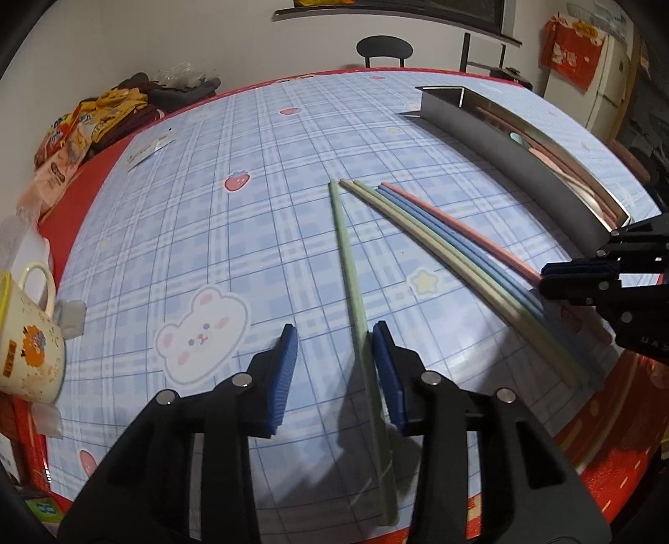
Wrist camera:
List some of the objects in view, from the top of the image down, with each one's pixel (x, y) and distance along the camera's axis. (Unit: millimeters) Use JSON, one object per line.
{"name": "white plastic packet", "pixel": [182, 75], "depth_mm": 607}
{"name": "metal tray", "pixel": [492, 131], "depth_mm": 187}
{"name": "green chopstick", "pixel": [383, 460], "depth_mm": 92}

